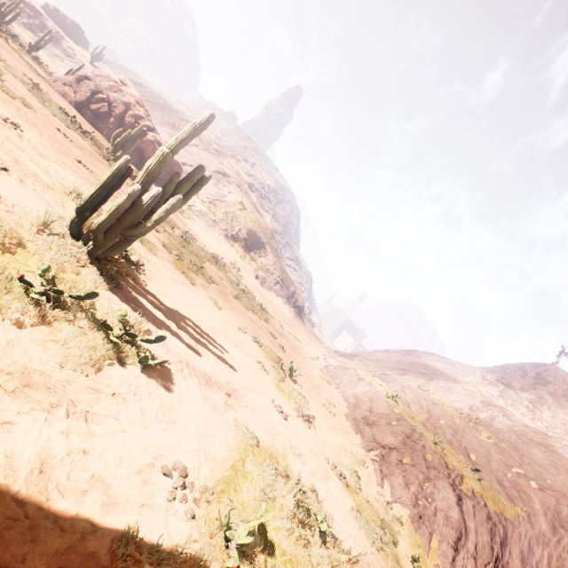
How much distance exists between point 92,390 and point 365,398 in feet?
51.0

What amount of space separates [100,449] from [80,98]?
2937cm

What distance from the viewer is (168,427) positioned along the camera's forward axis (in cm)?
397

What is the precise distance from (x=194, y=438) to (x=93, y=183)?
1023 cm

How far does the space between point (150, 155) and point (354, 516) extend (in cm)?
2953

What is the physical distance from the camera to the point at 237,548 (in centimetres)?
329

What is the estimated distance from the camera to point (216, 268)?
742 inches

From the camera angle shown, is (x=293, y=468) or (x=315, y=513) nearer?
(x=315, y=513)

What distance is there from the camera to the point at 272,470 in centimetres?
502

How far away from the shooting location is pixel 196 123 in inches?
228

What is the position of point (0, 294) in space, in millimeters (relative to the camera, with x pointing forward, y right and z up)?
(3215, -3210, -116)

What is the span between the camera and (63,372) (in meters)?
3.26

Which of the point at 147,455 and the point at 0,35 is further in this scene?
the point at 0,35

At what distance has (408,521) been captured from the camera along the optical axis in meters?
8.69

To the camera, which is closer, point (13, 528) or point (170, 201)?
point (13, 528)

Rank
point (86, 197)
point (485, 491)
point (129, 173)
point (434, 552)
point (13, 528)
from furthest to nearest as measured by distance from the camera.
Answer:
point (485, 491), point (434, 552), point (129, 173), point (86, 197), point (13, 528)

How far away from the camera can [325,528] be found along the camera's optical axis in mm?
4582

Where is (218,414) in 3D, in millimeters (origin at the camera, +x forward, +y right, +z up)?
(5320, -1222, -2436)

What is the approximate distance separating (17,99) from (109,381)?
42.6 feet

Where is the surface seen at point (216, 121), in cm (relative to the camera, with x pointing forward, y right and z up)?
(7681, -1836, 4405)

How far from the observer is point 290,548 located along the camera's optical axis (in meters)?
3.99

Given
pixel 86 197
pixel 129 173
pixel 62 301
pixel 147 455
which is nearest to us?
pixel 147 455

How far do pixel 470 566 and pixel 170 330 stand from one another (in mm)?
11166
